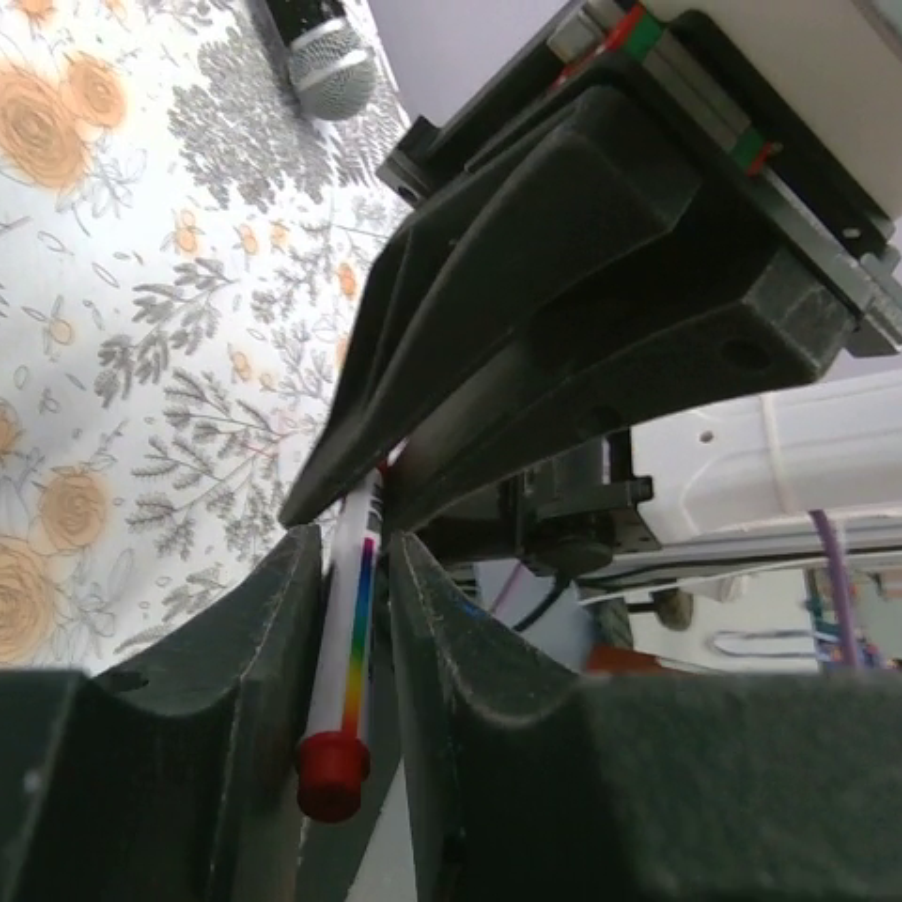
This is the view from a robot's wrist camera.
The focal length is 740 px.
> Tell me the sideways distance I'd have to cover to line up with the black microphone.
left by 1.7 cm
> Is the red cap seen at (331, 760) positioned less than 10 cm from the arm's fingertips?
yes
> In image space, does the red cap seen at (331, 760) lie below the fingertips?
yes
